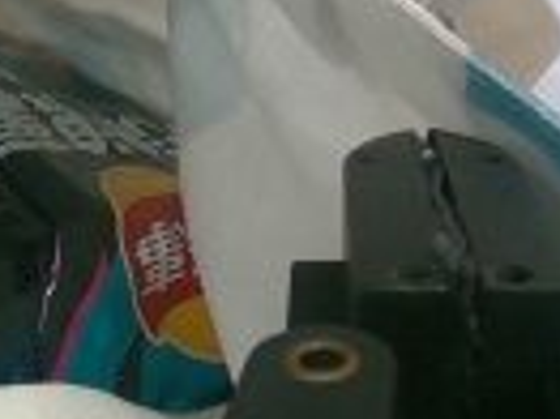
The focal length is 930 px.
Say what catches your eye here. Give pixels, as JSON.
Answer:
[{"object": "white cloth bag", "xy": [297, 32]}]

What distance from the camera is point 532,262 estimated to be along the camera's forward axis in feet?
0.262

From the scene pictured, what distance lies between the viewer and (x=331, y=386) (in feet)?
0.222

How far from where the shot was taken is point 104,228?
0.203 meters

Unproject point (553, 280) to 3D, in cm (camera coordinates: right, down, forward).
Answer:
(2.3, 0.6, 7.7)

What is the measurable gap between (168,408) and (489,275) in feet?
0.453

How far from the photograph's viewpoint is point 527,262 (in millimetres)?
80

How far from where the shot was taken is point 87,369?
8.03 inches

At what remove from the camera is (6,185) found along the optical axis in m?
0.203

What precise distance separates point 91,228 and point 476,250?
133mm

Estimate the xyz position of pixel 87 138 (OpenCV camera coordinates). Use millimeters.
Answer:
(-44, -16, 216)

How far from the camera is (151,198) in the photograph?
209mm

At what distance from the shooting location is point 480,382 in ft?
0.257

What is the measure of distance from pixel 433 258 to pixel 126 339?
12.9 cm
